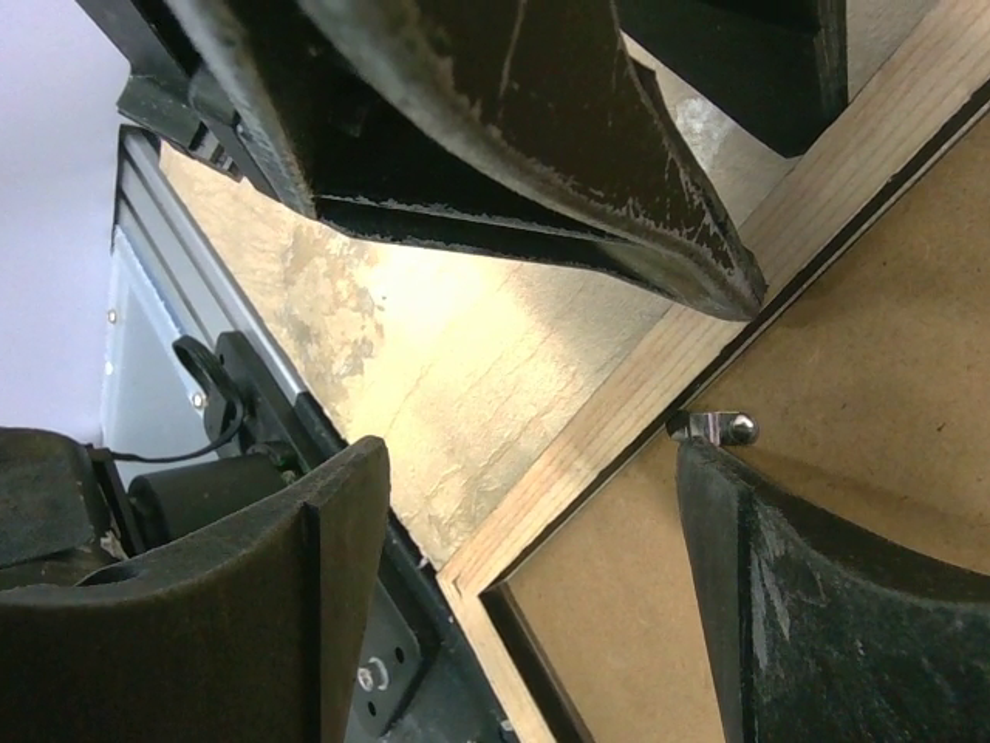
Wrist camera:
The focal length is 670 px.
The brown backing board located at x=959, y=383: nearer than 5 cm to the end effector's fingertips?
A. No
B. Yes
A
